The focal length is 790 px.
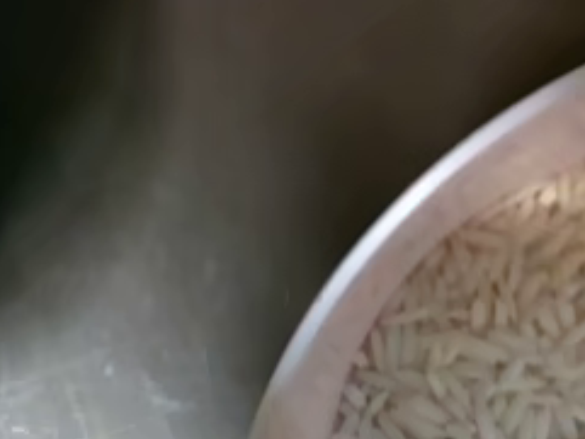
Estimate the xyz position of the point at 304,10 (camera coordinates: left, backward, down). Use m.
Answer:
(-0.002, -0.121, -0.031)

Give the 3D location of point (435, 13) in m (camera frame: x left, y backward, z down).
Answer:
(-0.021, -0.121, -0.030)

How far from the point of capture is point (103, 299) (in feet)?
0.404

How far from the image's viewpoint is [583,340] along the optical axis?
0.109 meters

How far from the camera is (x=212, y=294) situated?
0.122 m

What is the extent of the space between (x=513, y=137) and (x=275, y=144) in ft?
0.117

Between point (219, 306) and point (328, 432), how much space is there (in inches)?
1.07

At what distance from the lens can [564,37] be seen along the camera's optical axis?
0.394ft

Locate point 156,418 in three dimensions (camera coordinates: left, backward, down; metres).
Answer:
(0.022, -0.123, 0.032)

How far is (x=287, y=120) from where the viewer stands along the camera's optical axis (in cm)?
12.1

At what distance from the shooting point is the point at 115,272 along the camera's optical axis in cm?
12.3

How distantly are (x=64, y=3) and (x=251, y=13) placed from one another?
29 millimetres

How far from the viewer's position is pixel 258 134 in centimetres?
12.2

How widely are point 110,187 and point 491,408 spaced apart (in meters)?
0.065

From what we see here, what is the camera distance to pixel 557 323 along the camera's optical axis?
10.9 centimetres

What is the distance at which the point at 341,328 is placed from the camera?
0.105 m

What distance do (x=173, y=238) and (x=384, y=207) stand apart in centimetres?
3.3

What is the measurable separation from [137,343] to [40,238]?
23mm
